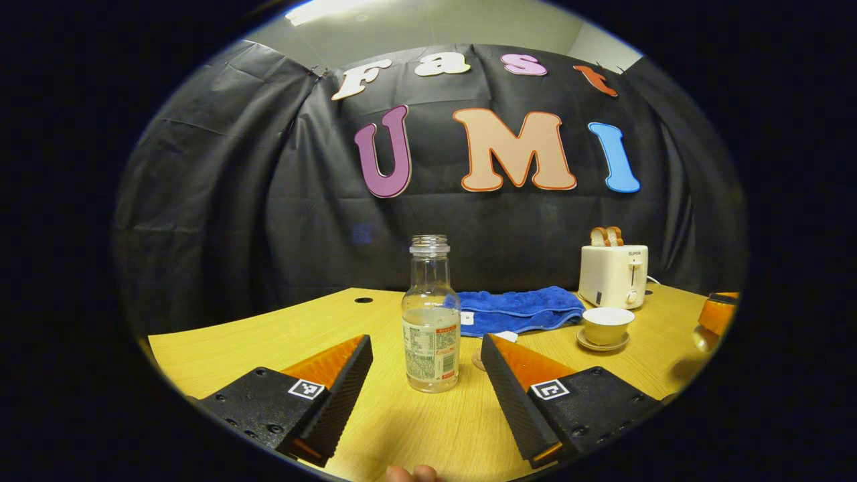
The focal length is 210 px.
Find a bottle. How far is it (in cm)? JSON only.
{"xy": [430, 318], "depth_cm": 18.9}
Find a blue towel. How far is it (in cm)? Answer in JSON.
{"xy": [519, 309], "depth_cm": 39.5}
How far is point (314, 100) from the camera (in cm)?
73.7
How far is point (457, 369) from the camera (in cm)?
20.8
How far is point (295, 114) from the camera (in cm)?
75.3
